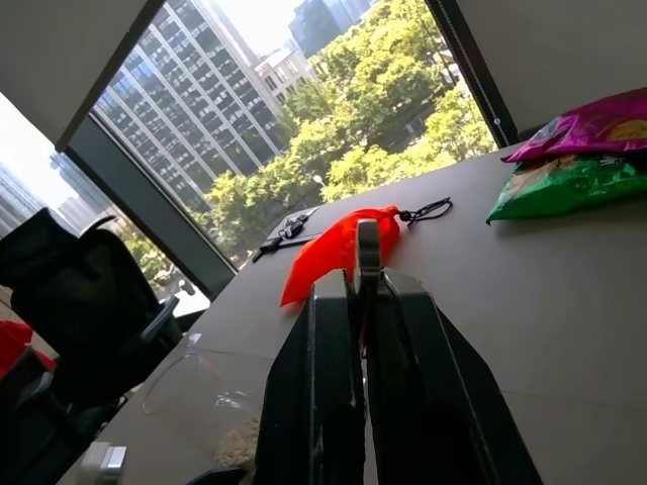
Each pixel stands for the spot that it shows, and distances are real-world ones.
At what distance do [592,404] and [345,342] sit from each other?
26.5 cm

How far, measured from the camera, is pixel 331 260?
0.555 m

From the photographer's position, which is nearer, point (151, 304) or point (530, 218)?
point (530, 218)

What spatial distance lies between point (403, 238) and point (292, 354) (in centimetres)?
49.2

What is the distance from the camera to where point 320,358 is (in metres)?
0.065

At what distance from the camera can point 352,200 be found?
82.0cm

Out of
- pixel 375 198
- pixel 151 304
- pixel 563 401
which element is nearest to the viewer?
pixel 563 401

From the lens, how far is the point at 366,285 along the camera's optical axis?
0.081 metres

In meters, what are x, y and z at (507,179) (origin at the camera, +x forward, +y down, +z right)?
(0.469, -0.082, 0.217)

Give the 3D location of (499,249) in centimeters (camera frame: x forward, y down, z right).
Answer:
(41.8, 0.0, 18.5)

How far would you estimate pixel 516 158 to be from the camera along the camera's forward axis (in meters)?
0.463

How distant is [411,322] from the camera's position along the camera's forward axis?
0.228 ft

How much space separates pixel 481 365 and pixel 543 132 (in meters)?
0.473

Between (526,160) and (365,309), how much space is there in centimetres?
45.2

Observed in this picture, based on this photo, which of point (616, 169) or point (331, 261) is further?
point (331, 261)

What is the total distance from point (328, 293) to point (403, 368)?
0.023 m

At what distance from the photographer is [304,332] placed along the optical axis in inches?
2.93

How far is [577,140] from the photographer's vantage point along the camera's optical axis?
0.399 m

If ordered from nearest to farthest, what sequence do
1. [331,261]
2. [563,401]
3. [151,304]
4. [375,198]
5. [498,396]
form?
[498,396]
[563,401]
[331,261]
[375,198]
[151,304]

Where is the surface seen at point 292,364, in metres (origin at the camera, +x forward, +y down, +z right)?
(0.068, 0.019, -0.005)

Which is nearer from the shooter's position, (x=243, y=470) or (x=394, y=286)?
(x=394, y=286)

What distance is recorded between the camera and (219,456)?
16.33 inches
